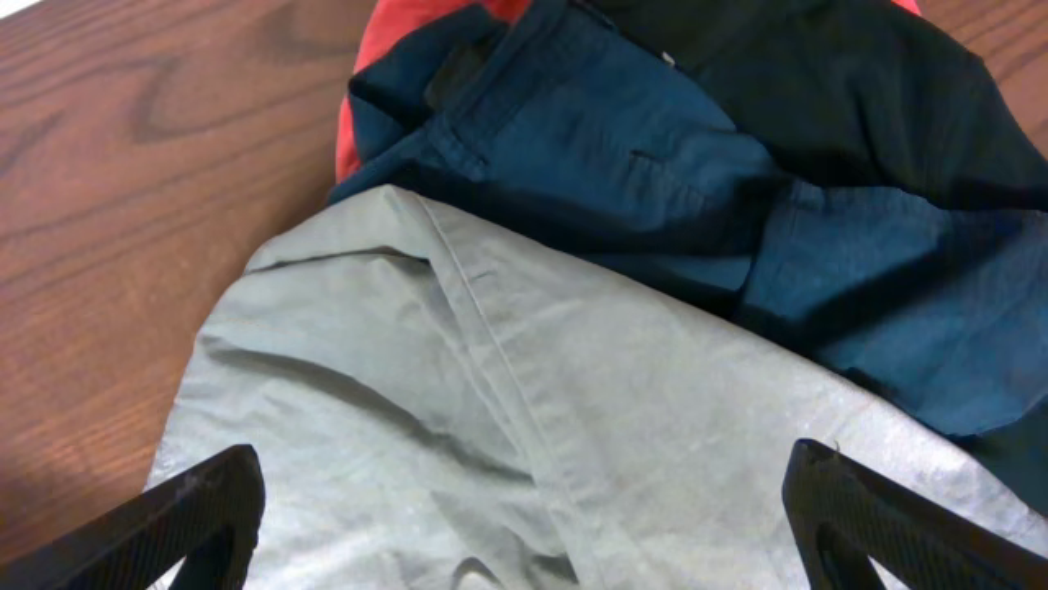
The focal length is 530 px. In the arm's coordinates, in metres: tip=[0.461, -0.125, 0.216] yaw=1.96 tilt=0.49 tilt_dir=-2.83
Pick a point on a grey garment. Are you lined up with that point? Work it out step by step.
Grey garment: pixel (521, 428)
Going straight down, the gripper lands at: (506, 396)
Gap right in the picture ≈ 0.006 m
Gap up in the picture ≈ -0.014 m
Picture right, in the arm's axes = (cos(yaw), sin(yaw)) = (cos(1.96), sin(1.96)) = (-0.379, 0.925)
Picture up, in the arm's axes = (-sin(yaw), cos(yaw)) = (-0.925, -0.379)
Move = gap right · picture right + gap up · picture up = 0.006 · (-0.379, 0.925) + (-0.014) · (-0.925, -0.379) = (0.011, 0.011) m
New position = tip + move = (0.461, -0.125) + (0.011, 0.011) = (0.472, -0.114) m
Length of the move = √(0.011² + 0.011²) = 0.016 m
Lined up (within 0.02 m)? 0.016 < 0.02, so yes
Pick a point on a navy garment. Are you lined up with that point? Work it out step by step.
Navy garment: pixel (580, 146)
Going straight down, the gripper lands at: (506, 396)
Gap right in the picture ≈ 0.037 m
Gap up in the picture ≈ 0.122 m
Picture right, in the arm's axes = (cos(yaw), sin(yaw)) = (cos(1.96), sin(1.96)) = (-0.379, 0.925)
Picture up, in the arm's axes = (-sin(yaw), cos(yaw)) = (-0.925, -0.379)
Move = gap right · picture right + gap up · picture up = 0.037 · (-0.379, 0.925) + 0.122 · (-0.925, -0.379) = (-0.127, -0.012) m
New position = tip + move = (0.461, -0.125) + (-0.127, -0.012) = (0.334, -0.137) m
Length of the move = √((-0.127)² + (-0.012)²) = 0.128 m
Lined up (within 0.02 m)? 0.128 ≥ 0.02, so no
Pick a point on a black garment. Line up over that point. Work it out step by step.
Black garment: pixel (871, 105)
Going straight down, the gripper lands at: (506, 396)
Gap right in the picture ≈ 0.221 m
Gap up in the picture ≈ 0.164 m
Picture right, in the arm's axes = (cos(yaw), sin(yaw)) = (cos(1.96), sin(1.96)) = (-0.379, 0.925)
Picture up, in the arm's axes = (-sin(yaw), cos(yaw)) = (-0.925, -0.379)
Move = gap right · picture right + gap up · picture up = 0.221 · (-0.379, 0.925) + 0.164 · (-0.925, -0.379) = (-0.235, 0.142) m
New position = tip + move = (0.461, -0.125) + (-0.235, 0.142) = (0.226, 0.017) m
Length of the move = √((-0.235)² + 0.142²) = 0.275 m
Lined up before moving (within 0.02 m)? 0.275 ≥ 0.02, so no
